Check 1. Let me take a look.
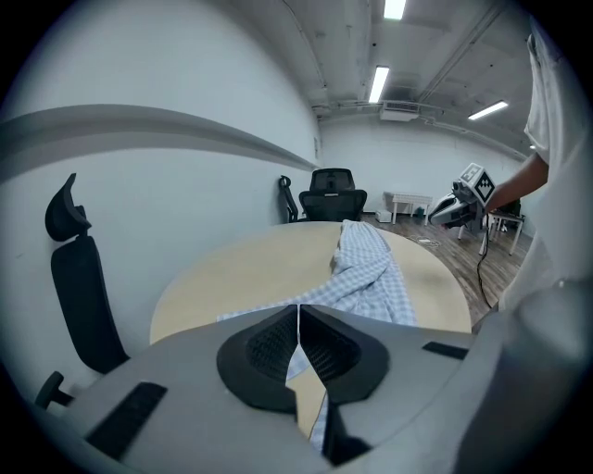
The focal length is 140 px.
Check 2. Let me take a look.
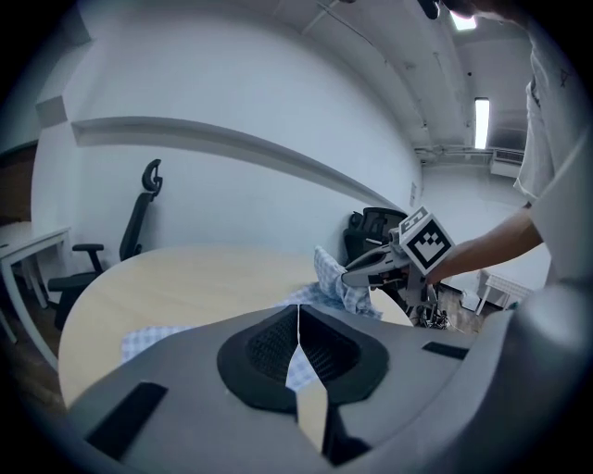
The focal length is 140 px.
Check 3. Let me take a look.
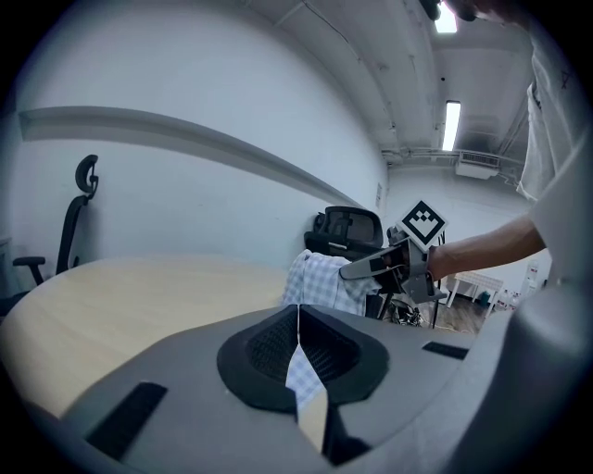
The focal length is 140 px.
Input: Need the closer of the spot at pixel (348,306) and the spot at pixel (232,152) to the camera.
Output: spot at pixel (348,306)
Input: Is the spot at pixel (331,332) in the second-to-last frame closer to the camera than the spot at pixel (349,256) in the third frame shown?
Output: Yep
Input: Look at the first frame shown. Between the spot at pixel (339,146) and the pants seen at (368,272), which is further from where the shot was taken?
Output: spot at pixel (339,146)
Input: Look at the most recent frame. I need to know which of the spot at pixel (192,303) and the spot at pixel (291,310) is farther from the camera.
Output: spot at pixel (192,303)
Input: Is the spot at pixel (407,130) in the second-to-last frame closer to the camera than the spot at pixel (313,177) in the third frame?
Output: Nope
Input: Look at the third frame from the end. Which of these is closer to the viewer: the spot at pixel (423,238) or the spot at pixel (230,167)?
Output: spot at pixel (230,167)
